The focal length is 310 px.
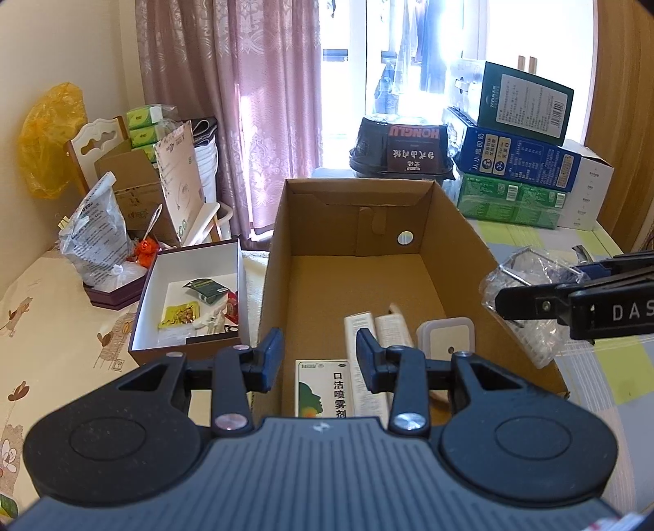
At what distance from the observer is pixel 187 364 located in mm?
90

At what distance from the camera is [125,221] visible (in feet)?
3.044

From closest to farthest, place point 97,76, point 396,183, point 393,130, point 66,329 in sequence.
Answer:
point 396,183 → point 393,130 → point 66,329 → point 97,76

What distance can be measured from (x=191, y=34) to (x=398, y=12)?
47.83 inches

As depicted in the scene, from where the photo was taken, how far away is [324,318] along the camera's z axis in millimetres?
372

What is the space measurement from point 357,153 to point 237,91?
1.137 metres

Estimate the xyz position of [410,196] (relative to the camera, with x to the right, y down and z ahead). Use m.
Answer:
(0.123, -0.089, 0.402)

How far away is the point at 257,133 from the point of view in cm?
148.5

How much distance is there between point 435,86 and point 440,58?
217 millimetres

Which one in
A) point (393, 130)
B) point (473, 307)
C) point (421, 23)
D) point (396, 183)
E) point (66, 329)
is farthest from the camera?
point (421, 23)

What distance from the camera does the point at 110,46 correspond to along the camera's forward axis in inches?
43.36

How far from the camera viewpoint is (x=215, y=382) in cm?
7.6

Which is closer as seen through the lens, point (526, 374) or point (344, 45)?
point (526, 374)

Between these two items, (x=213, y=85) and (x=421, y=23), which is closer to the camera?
(x=213, y=85)

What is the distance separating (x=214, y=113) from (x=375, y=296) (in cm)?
140.4

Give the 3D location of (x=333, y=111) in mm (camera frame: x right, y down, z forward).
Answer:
(67, -819, 1533)

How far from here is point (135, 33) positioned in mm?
1143

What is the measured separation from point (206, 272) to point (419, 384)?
825 mm

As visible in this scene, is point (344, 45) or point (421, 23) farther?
point (421, 23)

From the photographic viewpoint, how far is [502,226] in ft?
1.779

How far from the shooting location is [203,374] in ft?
0.294

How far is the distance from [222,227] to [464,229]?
4.455 ft

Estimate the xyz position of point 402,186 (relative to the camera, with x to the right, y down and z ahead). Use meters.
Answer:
(0.109, -0.100, 0.393)
